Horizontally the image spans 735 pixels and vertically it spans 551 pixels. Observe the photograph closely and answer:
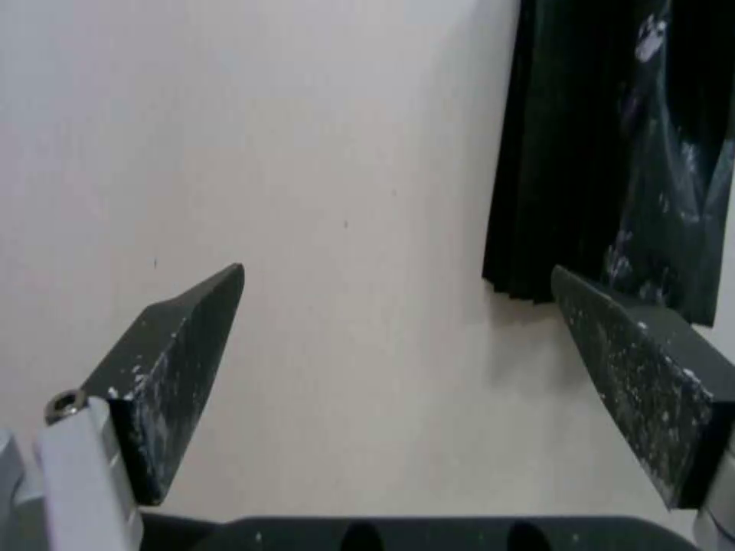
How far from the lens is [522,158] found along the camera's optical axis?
444mm

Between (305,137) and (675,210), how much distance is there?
1.405 ft

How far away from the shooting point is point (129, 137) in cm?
49.3

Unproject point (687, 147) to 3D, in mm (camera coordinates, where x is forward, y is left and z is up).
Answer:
(396, -346, 106)

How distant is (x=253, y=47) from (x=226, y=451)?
0.431 metres

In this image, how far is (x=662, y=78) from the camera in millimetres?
387

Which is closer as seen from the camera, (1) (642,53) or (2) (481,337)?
(1) (642,53)

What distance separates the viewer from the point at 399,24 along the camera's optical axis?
0.466 meters

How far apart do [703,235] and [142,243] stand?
0.689m

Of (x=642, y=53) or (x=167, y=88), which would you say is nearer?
(x=642, y=53)

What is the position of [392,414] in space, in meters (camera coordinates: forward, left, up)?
(0.549, -0.040, -0.149)

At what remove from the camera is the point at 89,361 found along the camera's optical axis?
0.541 metres

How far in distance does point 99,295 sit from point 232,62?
1.017 ft

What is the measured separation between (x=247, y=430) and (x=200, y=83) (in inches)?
14.54

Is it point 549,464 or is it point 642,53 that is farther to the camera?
point 549,464

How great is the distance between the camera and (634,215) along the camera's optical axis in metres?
0.392

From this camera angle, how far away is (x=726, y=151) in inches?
15.81

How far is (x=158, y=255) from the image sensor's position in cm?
51.7

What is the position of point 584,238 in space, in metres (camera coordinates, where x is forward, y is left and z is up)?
(0.444, -0.262, 0.036)

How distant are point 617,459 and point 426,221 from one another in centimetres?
39.7

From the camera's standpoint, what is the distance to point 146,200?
0.505 m
